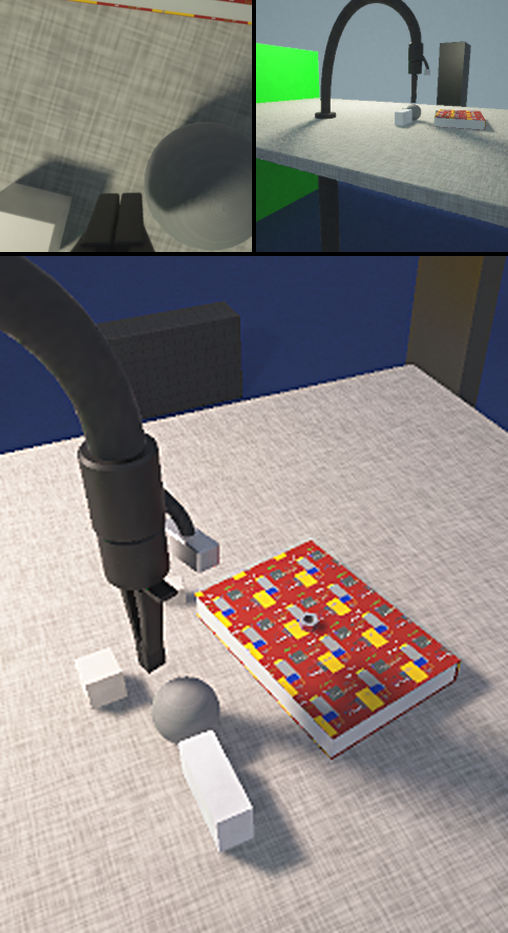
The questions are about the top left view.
The Euclidean distance from the ball at (209, 186) to the block at (18, 234) measures 10.2 centimetres.
Between the spot at (216, 225) and the spot at (172, 231), the distance is 2.3 centimetres.
Given the ball at (209, 186) and the block at (18, 234), the farther one from the lens is the block.
The 3D distance between the spot at (219, 12) and the spot at (60, 199) comes to 14.8 centimetres.
The camera is separated from the spot at (219, 12) by 16.0 centimetres.
